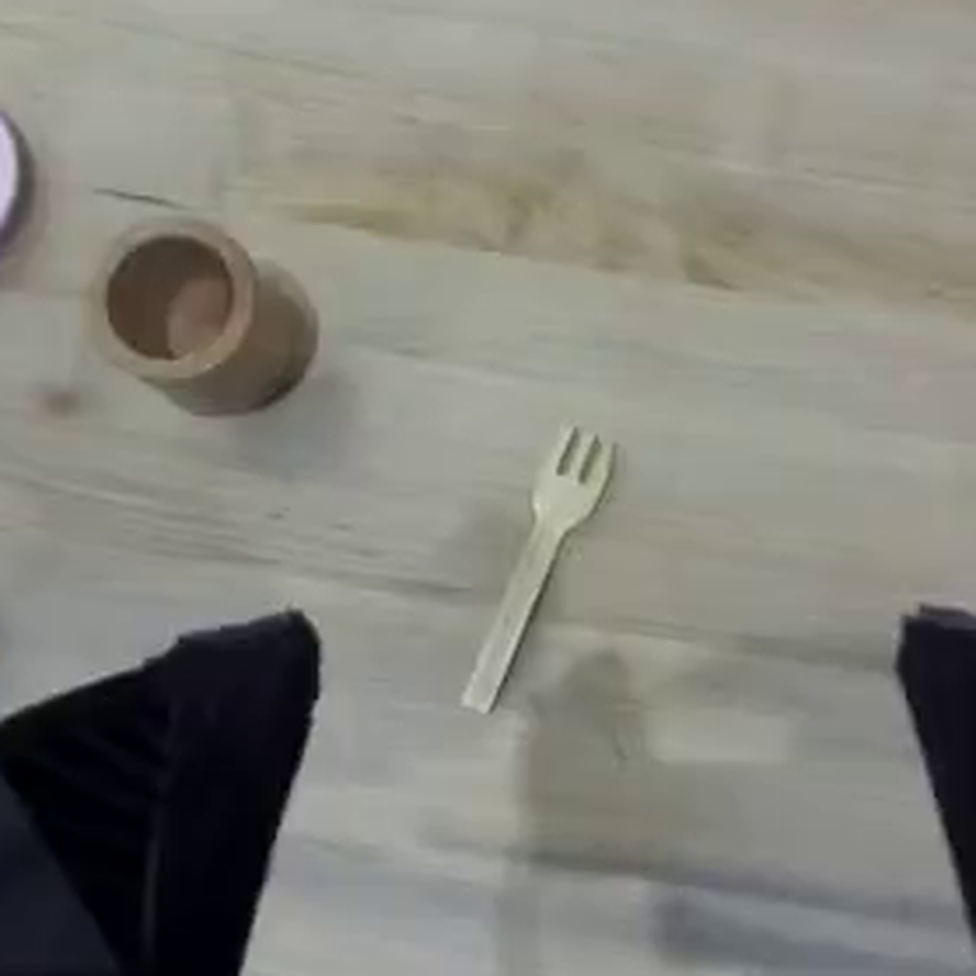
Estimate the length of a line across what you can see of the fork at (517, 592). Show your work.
True size ≈ 11.3 cm
Edges: (462, 704), (596, 435)
Size in the image = √((596 − 462)² + (704 − 435)²) = 301 px
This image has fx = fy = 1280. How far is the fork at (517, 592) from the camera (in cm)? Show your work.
Distance = focal length × true size ÷ size in the image = 1280 × 11.3 ÷ 301 = 48.1 cm
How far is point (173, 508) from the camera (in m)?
0.485
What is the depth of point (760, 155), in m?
0.497
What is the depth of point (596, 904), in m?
0.468
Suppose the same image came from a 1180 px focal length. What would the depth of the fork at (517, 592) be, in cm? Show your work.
Distance = focal length × true size ÷ size in the image = 1180 × 11.3 ÷ 301 = 44.3 cm
